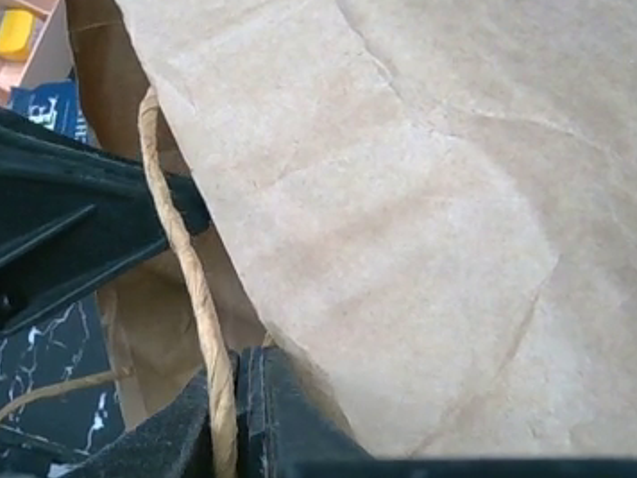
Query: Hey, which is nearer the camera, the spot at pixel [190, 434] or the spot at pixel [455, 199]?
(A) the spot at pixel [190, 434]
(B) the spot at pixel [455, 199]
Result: (A) the spot at pixel [190, 434]
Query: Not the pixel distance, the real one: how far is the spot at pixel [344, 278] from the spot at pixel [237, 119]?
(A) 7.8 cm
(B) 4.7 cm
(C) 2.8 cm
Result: (B) 4.7 cm
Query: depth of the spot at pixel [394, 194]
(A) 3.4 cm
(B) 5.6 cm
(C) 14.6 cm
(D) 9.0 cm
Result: (C) 14.6 cm
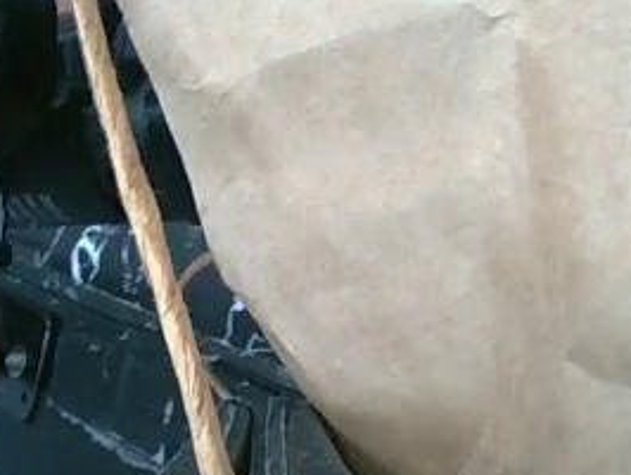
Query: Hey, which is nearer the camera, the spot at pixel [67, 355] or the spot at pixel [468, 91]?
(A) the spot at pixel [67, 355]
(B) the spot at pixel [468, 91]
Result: (B) the spot at pixel [468, 91]
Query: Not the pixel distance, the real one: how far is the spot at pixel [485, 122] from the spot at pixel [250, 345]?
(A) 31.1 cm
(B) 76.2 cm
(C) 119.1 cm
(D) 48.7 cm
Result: (A) 31.1 cm
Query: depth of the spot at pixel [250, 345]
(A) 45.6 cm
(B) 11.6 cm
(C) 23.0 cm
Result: (A) 45.6 cm
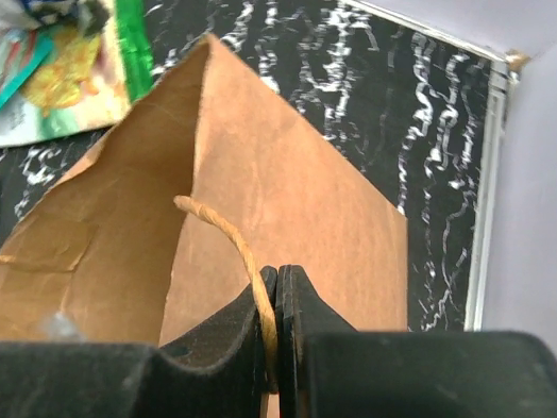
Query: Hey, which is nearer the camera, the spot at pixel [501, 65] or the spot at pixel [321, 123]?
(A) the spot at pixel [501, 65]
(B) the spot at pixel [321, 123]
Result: (B) the spot at pixel [321, 123]
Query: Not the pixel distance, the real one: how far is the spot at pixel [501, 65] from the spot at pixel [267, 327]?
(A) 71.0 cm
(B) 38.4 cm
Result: (A) 71.0 cm
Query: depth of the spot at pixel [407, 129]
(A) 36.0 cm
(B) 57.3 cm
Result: (B) 57.3 cm
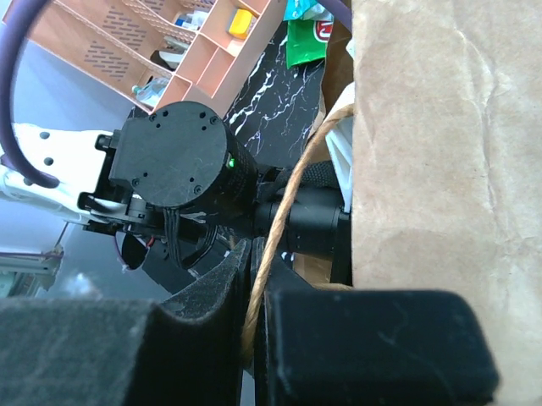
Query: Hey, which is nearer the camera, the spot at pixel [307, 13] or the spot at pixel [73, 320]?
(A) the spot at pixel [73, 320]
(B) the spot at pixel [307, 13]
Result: (A) the spot at pixel [73, 320]
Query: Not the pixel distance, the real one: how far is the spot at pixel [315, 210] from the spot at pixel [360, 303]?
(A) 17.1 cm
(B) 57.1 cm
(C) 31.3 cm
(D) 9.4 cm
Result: (A) 17.1 cm
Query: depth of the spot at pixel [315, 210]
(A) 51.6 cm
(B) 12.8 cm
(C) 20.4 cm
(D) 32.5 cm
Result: (C) 20.4 cm
